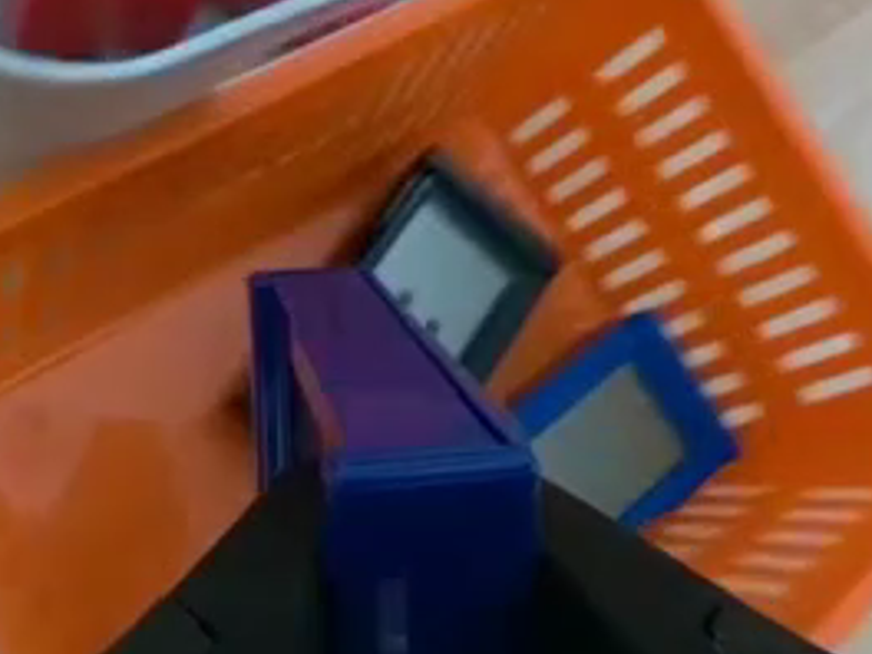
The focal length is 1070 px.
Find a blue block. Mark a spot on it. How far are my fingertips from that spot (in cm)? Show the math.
Where the fingertips would meet: pixel (402, 499), depth: about 11.0 cm
Blue block: pixel (391, 582), depth: about 7.8 cm
Forward = object depth - fingertip depth = 7.8 - 11.0 = -3.2 cm
Right of the fingertips: about -0.4 cm
Down from the fingertips: about 0.1 cm
Straight-line distance = sqrt(forward^2 + right^2 + down^2) = sqrt((-3.2)^2 + (-0.4)^2 + 0.1^2) = 3.2 cm
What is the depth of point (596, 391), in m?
0.211
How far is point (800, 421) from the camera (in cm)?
20.3
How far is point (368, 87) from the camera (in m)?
0.166
